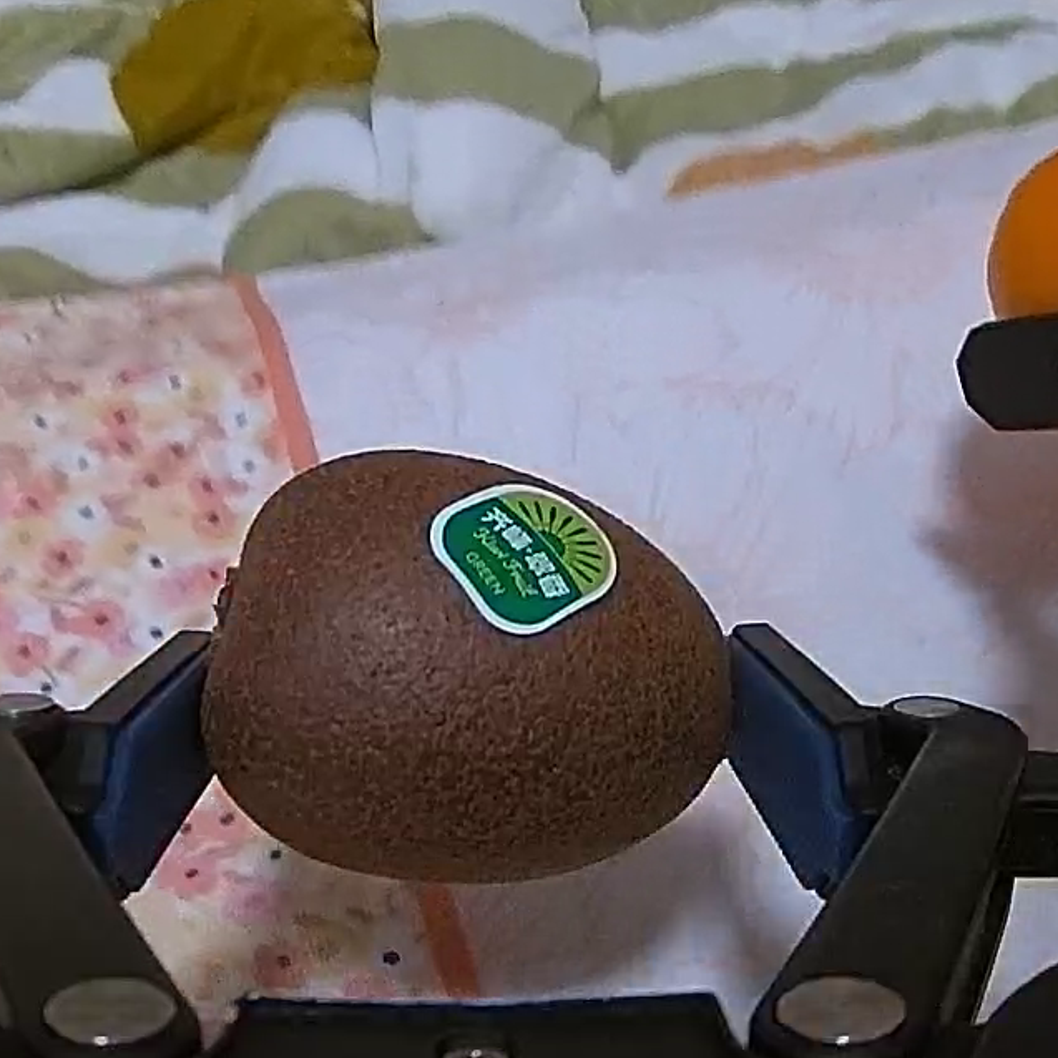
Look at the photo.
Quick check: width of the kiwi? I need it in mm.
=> 57
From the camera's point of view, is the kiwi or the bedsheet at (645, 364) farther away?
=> bedsheet
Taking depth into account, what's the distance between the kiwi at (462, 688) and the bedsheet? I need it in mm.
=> 164
